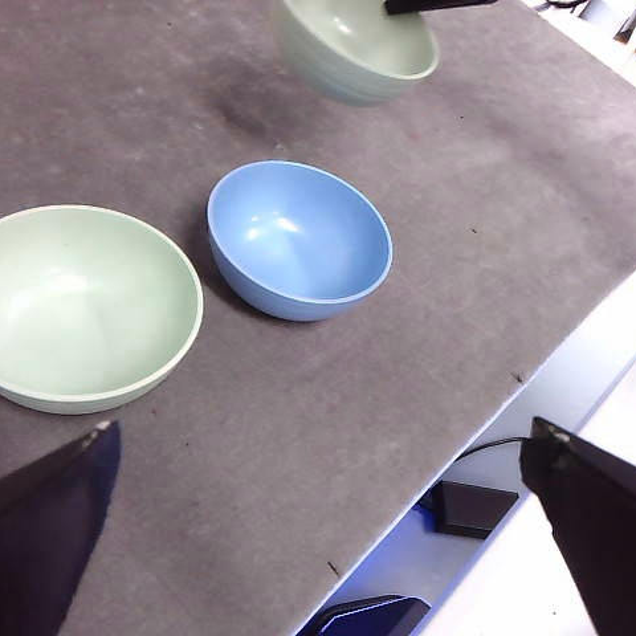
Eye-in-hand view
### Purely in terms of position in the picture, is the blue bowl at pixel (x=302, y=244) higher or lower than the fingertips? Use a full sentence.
The blue bowl at pixel (x=302, y=244) is higher in the picture.

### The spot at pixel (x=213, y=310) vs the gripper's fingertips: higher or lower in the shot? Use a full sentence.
The spot at pixel (x=213, y=310) is higher in the shot.

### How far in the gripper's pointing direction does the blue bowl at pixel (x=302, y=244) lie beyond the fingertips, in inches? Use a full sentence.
The forward distance from the fingertips along the gripper's pointing direction to the blue bowl at pixel (x=302, y=244) is 14.2 inches.

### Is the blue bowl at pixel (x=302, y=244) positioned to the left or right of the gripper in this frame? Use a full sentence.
With respect to the fingers, the blue bowl at pixel (x=302, y=244) is located on the left.

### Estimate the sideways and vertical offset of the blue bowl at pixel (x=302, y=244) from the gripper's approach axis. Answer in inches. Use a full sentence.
Aligning the claw with the blue bowl at pixel (x=302, y=244) in the gripper's own frame takes 0.7 inches to the left and 1.6 inches down.

